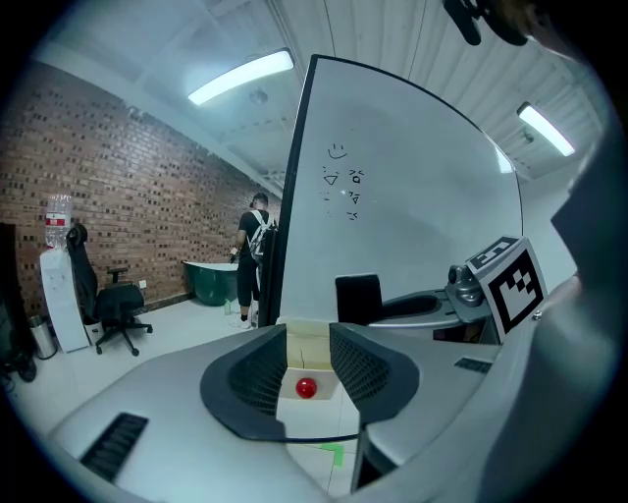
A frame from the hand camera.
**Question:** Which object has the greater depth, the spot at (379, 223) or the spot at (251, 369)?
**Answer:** spot at (379, 223)

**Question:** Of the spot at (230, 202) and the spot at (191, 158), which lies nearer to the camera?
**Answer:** spot at (191, 158)

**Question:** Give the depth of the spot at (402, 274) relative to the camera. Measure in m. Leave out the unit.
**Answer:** 0.29

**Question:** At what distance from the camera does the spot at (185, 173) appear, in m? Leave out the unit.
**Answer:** 1.68

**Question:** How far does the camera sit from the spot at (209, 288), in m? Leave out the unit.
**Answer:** 1.90

